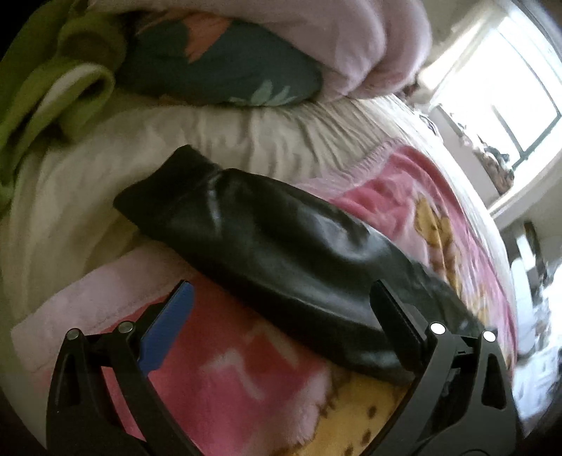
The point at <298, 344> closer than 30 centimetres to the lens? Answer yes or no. yes
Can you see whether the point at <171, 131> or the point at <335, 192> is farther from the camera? point at <335, 192>
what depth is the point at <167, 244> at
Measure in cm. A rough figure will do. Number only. 14
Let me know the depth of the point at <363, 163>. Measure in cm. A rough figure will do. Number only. 37
